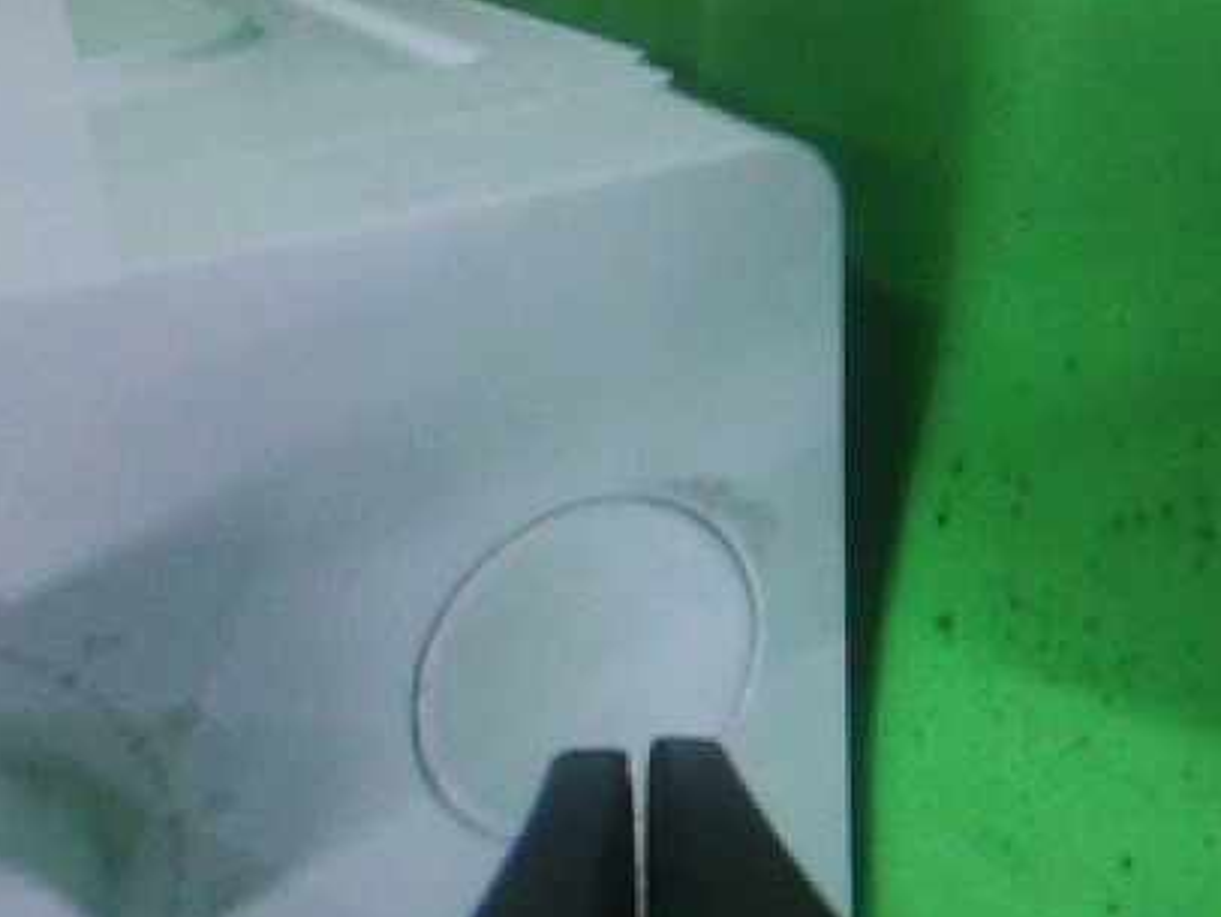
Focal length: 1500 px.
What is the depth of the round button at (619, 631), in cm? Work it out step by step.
Actual size ≈ 3.5 cm
Endpoints: (416, 730), (748, 569)
Apparent size = √((748 − 416)² + (730 − 569)²) = 369 px
Depth = focal length × actual size / apparent size = 1500 × 3.5 / 369 = 14.2 cm
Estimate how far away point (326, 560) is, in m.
0.127
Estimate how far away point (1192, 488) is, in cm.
12.3
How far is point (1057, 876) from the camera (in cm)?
15.0
